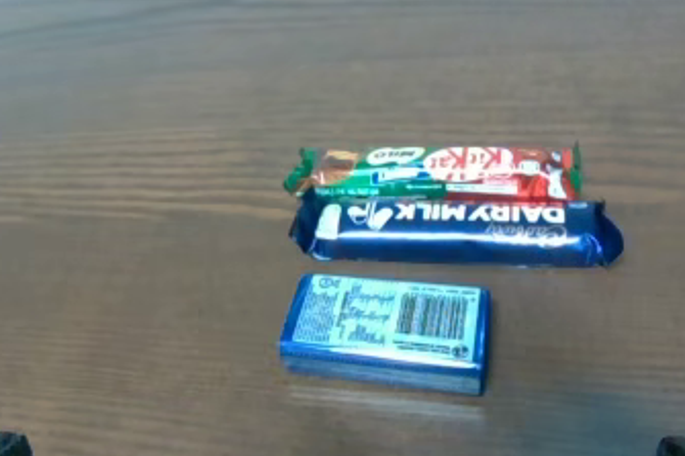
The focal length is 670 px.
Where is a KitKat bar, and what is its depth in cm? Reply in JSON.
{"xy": [467, 172], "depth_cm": 30.9}
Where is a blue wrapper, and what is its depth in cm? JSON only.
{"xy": [399, 230], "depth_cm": 29.4}
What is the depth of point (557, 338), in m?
0.262
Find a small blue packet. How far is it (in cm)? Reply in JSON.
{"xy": [377, 330], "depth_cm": 25.0}
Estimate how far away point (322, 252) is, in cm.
30.6
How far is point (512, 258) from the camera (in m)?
0.287
